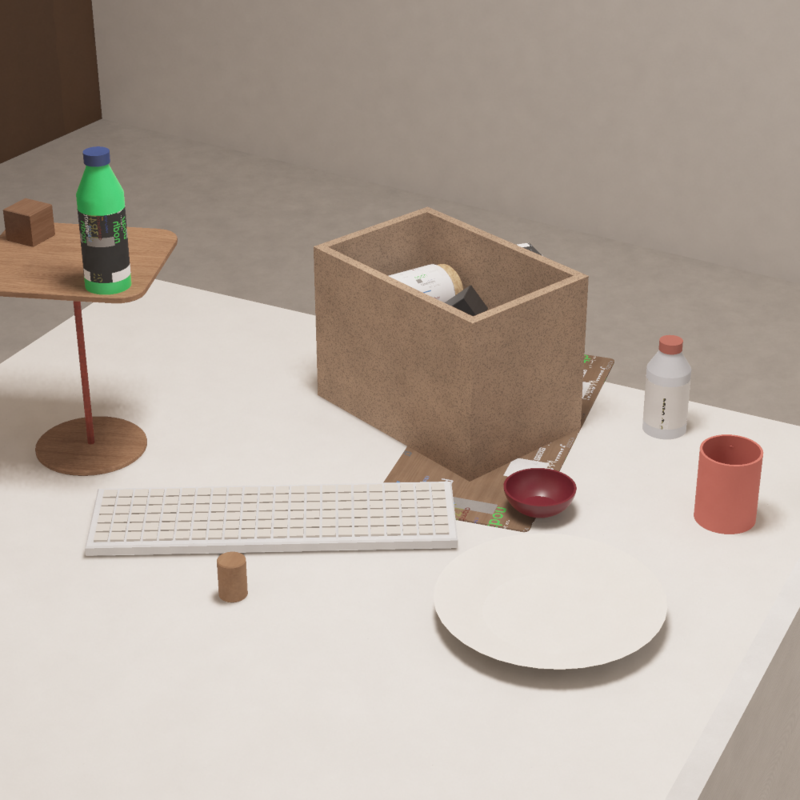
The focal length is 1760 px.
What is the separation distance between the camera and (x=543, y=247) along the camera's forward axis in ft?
15.863

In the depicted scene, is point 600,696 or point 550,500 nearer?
point 600,696

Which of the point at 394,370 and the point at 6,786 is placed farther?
the point at 394,370

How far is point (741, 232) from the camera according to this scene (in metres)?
4.657

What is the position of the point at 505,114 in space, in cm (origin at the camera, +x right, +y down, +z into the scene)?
(29.3, -79.5, 490.3)

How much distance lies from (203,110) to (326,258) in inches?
131.92

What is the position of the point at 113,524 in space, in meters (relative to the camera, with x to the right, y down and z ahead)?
(-0.339, 0.147, 2.078)

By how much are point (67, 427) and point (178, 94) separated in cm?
338.7

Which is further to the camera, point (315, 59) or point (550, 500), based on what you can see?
point (315, 59)

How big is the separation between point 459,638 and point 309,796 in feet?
0.877

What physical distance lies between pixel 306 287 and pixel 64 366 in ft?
7.127

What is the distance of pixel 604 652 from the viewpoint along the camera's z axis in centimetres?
186.9

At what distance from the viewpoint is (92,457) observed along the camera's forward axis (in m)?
2.236

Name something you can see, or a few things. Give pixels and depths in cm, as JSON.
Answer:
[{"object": "keyboard", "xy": [272, 518], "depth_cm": 209.3}, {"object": "cylinder", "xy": [232, 577], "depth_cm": 195.3}]

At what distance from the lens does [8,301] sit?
4548mm

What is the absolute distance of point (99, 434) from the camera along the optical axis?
2.285 metres

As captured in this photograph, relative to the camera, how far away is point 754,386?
13.551 feet

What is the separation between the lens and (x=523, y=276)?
2274 millimetres
